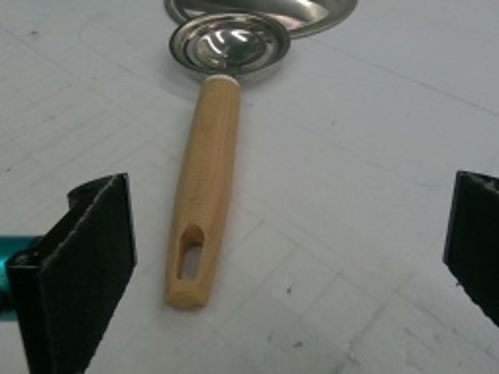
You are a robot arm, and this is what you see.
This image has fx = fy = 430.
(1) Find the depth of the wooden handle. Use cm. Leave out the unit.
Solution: 18
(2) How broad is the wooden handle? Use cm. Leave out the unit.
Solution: 2
